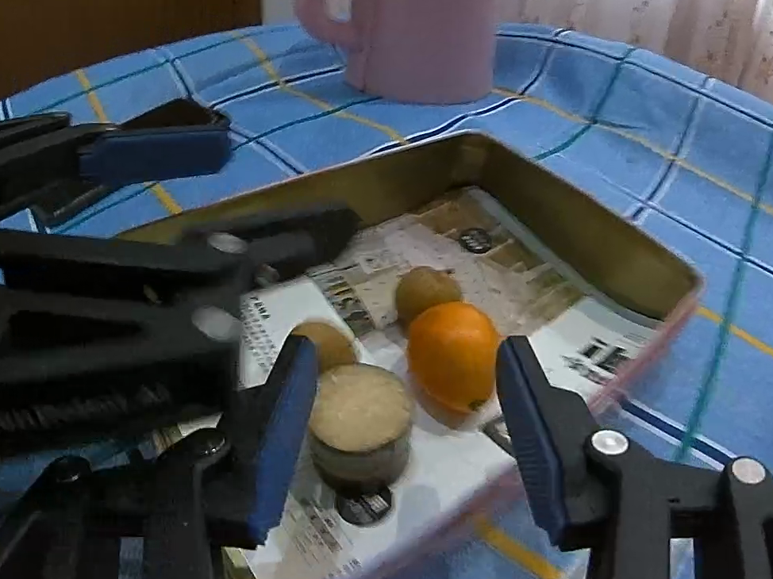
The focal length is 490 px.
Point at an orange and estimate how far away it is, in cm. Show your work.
Position in the image: (452, 339)
Opposite edges: (444, 406), (458, 301)
Apparent size = sqrt((458 - 444)**2 + (406 - 301)**2) = 106 px
True size ~ 3.7 cm
Depth = focal length * true size / apparent size = 490 * 3.7 / 106 = 17.1 cm
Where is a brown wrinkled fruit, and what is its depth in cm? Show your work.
Position in the image: (421, 289)
Opposite edges: (395, 303), (452, 277)
Apparent size = sqrt((452 - 395)**2 + (303 - 277)**2) = 63 px
True size ~ 2.5 cm
Depth = focal length * true size / apparent size = 490 * 2.5 / 63 = 19.4 cm
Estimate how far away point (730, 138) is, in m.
0.33
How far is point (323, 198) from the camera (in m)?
0.22
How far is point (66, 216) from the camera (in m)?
0.25
